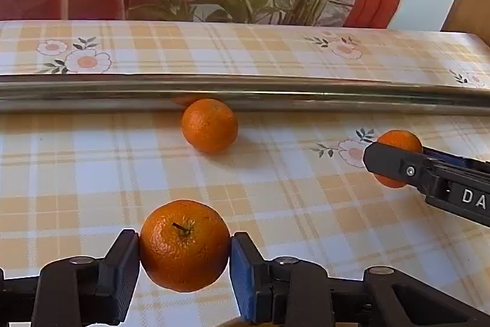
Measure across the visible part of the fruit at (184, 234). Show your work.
True size ≈ 3.0 cm
Endpoints: (184, 200), (184, 291)
Apparent size = 291 - 200 = 91 px
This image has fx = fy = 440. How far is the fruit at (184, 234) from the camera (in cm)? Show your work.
Distance = focal length · true size / apparent size = 440 · 3.0 / 91 = 14.5 cm
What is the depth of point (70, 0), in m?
0.69
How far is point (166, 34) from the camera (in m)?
0.41
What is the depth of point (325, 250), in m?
0.25
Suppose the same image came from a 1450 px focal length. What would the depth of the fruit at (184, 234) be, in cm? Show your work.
Distance = focal length · true size / apparent size = 1450 · 3.0 / 91 = 47.8 cm
